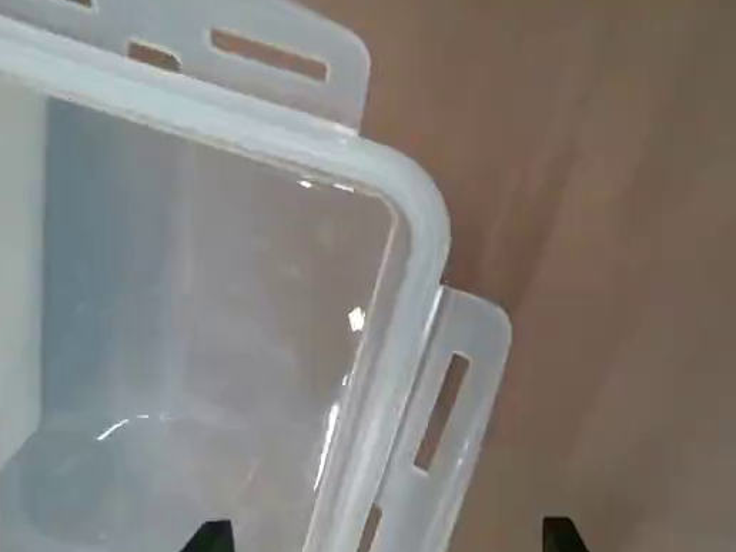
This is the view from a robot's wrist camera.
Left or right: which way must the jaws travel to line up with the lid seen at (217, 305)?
Left.

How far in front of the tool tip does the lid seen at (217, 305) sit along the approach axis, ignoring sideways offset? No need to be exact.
12 centimetres.

